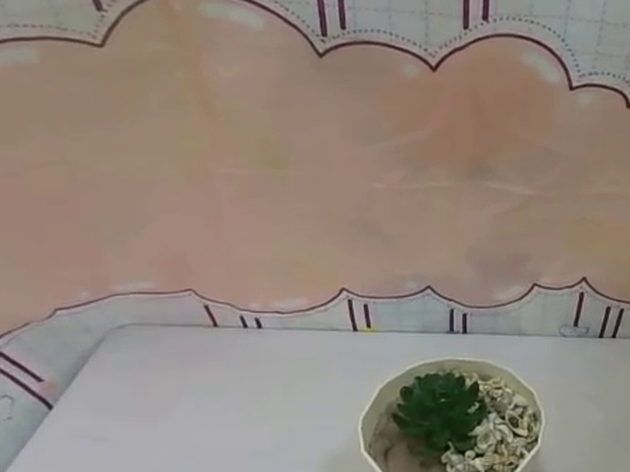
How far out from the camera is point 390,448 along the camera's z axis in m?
0.502

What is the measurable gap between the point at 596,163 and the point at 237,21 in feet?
0.966

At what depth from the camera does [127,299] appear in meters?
0.776

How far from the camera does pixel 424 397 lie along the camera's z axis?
1.581 ft

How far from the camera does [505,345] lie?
2.488 ft

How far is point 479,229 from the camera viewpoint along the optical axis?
2.014ft

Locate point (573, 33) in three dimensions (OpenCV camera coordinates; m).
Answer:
(0.181, -0.163, 0.467)

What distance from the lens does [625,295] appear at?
0.629 meters

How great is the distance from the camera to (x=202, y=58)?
560 millimetres

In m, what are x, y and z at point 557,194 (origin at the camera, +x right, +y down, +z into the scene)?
(0.206, -0.042, 0.565)

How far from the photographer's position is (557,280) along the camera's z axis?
2.087ft

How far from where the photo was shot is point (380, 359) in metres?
0.723

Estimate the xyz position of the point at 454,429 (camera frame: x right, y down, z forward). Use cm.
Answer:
(9.7, 15.6, 48.0)
